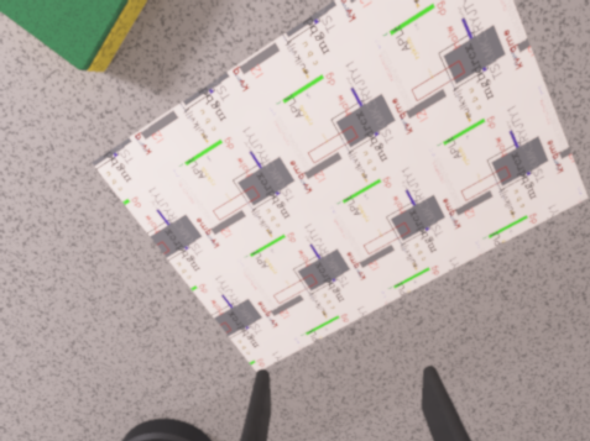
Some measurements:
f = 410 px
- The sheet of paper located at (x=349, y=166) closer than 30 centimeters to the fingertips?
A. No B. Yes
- B
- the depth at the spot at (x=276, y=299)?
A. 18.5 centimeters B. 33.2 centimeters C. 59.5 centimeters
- B
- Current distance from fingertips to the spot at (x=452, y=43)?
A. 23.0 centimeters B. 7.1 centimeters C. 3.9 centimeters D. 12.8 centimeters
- A
